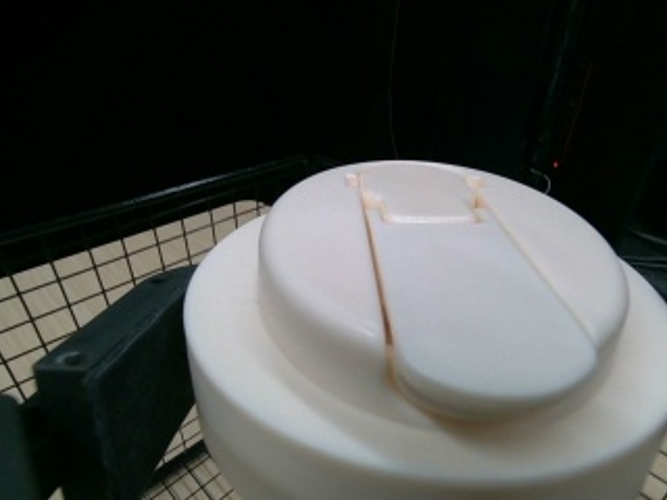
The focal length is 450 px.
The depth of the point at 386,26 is 52 inches.
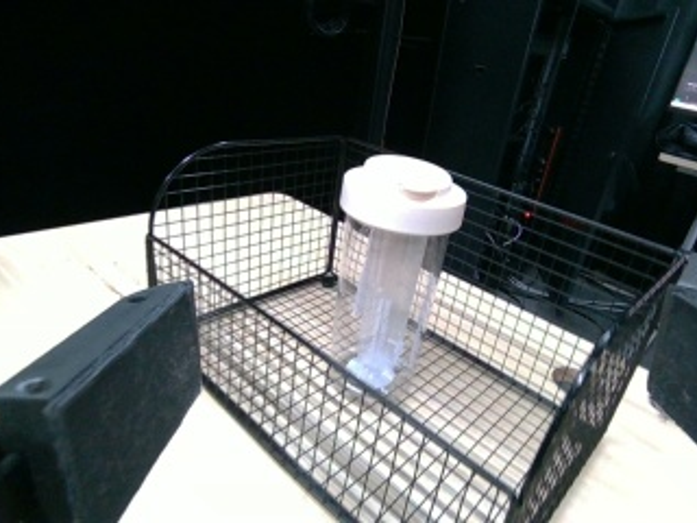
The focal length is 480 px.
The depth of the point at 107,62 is 43 inches.
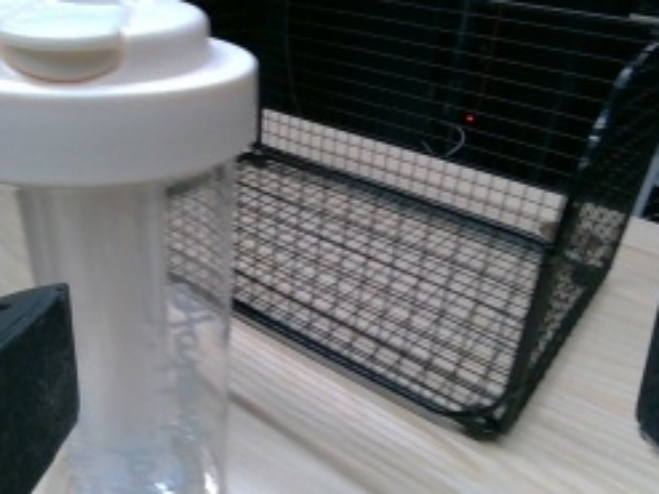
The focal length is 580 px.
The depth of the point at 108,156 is 5 inches.
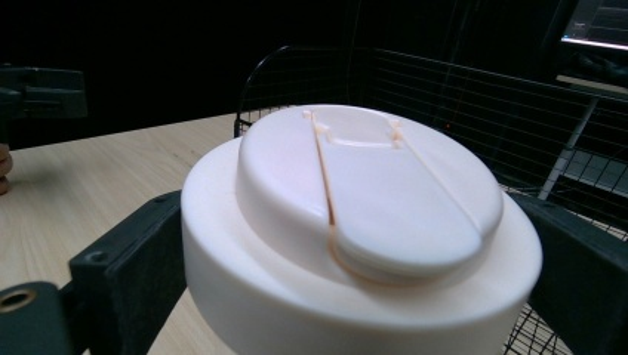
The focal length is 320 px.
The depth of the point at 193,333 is 9 inches.
